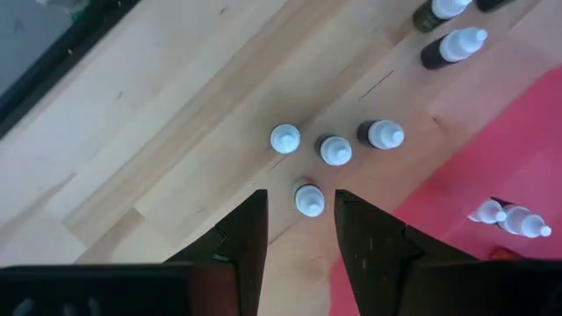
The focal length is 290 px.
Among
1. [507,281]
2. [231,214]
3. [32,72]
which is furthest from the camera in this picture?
[32,72]

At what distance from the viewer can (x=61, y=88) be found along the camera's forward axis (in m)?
0.197

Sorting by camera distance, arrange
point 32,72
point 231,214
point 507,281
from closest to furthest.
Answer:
point 507,281
point 231,214
point 32,72

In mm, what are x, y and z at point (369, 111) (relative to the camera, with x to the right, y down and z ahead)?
(64, -33, 203)

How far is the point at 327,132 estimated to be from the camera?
0.669 ft

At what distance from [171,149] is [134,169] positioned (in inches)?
1.20

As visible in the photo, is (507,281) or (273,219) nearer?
(507,281)

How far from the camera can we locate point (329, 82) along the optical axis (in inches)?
7.89

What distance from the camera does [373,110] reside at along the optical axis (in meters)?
0.203

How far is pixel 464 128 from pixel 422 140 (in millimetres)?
32

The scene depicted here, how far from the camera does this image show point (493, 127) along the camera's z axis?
20.5 centimetres

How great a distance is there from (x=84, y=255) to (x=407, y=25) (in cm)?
28.5

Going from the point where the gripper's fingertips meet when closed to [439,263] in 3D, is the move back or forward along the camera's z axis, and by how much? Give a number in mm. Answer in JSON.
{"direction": "back", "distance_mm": 53}

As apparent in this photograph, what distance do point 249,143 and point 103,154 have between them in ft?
0.343

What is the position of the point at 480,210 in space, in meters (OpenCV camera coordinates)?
(0.120, 0.031, 0.169)

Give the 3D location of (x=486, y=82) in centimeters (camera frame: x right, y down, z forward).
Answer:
(14.8, -5.4, 20.2)

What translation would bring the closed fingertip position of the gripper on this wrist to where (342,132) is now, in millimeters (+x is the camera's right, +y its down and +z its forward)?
(34, -37, 95)

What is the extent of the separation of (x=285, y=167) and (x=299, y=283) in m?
0.089

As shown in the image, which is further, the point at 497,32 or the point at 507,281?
the point at 497,32

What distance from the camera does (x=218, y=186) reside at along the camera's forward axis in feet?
0.676

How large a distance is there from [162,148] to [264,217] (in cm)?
14.0

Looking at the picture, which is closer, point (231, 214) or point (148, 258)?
point (231, 214)

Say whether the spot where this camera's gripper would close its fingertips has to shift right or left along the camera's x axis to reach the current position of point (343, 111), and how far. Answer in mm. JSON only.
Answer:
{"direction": "right", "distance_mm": 35}

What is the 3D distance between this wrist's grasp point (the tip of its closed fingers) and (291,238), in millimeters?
110

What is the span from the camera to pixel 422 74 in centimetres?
20.1

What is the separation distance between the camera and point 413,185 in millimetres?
209

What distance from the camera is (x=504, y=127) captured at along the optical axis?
0.674 ft
